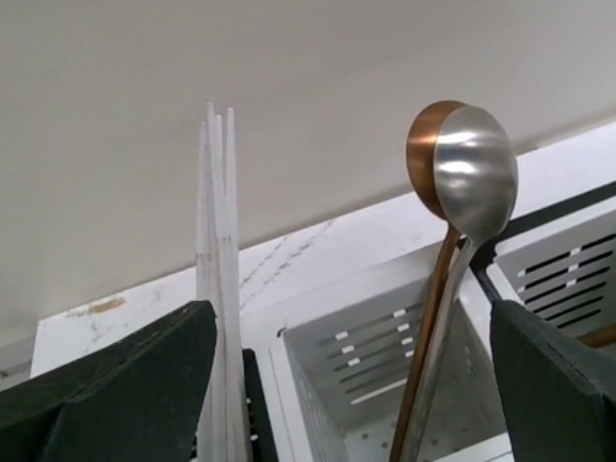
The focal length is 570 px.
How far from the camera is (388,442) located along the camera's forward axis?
0.304m

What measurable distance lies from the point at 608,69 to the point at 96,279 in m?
0.423

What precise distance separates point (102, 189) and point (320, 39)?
175mm

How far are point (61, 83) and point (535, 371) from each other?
31.7 cm

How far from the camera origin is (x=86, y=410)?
0.284 ft

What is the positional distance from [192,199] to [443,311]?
239 mm

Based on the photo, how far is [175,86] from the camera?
0.354 m

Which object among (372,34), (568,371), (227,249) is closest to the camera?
(568,371)

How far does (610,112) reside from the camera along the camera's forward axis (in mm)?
444

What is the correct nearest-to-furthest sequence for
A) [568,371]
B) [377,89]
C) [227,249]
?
[568,371]
[227,249]
[377,89]

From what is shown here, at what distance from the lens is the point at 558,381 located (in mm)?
90

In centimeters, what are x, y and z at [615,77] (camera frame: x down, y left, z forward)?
(-11.9, -23.8, 42.0)

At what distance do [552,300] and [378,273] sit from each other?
94mm

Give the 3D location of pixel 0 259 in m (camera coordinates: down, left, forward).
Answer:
(0.020, 0.215, 0.422)

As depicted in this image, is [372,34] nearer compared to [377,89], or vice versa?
[372,34]

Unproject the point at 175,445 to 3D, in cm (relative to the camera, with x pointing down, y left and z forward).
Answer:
(4.5, 2.8, 12.1)

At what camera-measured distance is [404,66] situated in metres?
0.375

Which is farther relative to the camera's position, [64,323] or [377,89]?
[64,323]

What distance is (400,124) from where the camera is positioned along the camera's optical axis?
0.409 metres

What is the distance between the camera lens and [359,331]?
25.4cm

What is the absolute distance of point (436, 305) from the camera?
0.235m

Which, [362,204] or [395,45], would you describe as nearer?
[395,45]

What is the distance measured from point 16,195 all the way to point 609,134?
43.4 centimetres
